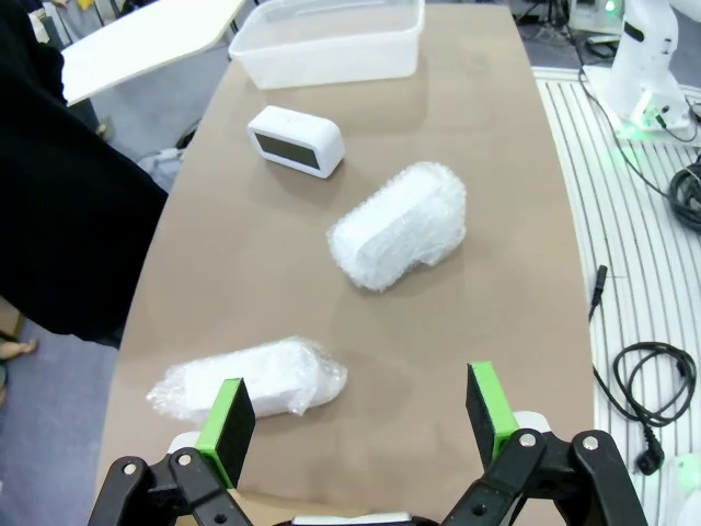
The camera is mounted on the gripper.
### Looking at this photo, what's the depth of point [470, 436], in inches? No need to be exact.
Close to 14 in.

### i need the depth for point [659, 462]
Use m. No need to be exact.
It's roughly 0.37 m from the lens.

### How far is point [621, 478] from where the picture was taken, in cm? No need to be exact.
Approximately 7 cm.

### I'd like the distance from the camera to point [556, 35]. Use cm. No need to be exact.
Roughly 190 cm.

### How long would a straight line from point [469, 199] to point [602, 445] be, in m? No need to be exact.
Best guess: 0.43 m.

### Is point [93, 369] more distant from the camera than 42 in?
Yep

